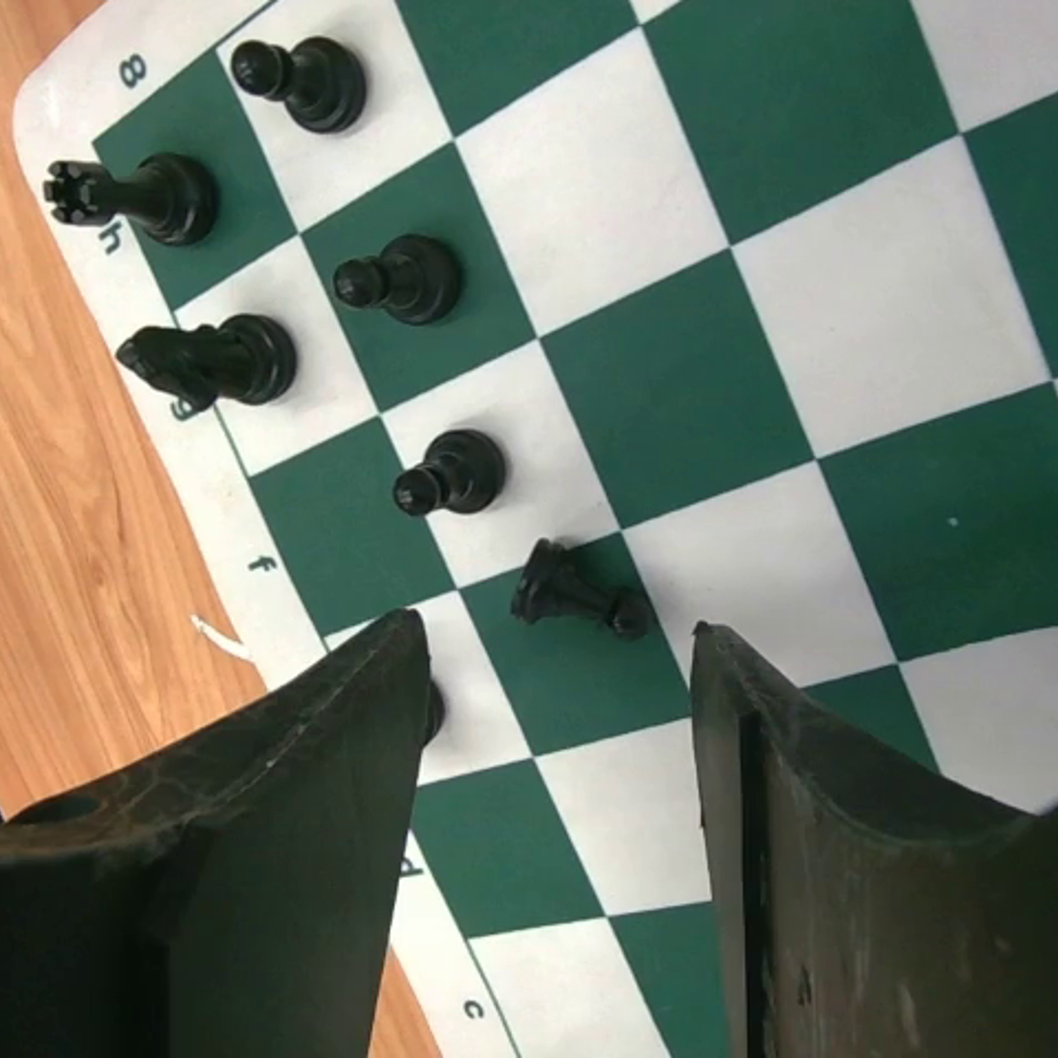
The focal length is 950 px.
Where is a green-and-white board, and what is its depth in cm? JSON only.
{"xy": [981, 347], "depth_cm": 14.2}
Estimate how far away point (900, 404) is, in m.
0.148
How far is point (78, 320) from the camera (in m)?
0.207
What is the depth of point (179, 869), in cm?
6.3
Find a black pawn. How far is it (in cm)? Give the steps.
Pixel: (552, 594)
Edges: (523, 574), (641, 633)
Size in pixels = sqrt((641 - 523)**2 + (633 - 574)**2) = 132 px
True size ~ 2.4 cm
Depth = focal length * true size / size in pixels = 950 * 2.4 / 132 = 17.3 cm
